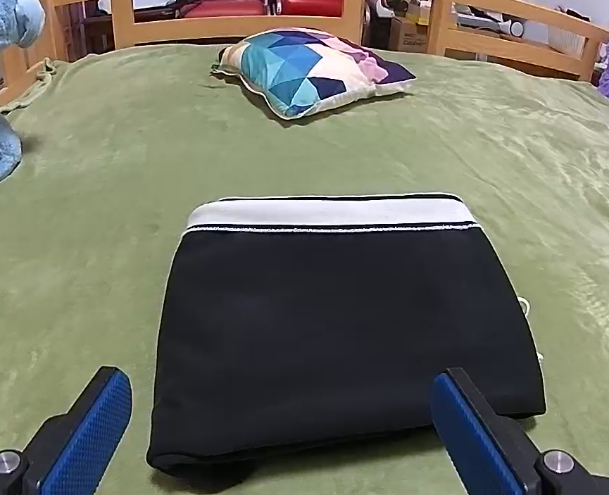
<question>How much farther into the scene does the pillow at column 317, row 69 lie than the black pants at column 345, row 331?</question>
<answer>approximately 0.432 m</answer>
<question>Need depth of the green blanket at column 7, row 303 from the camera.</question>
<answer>approximately 0.400 m</answer>
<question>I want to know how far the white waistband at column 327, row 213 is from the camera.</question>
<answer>approximately 0.461 m</answer>
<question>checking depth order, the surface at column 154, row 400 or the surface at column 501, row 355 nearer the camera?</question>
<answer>the surface at column 154, row 400</answer>
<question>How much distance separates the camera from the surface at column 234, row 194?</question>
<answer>approximately 0.588 m</answer>
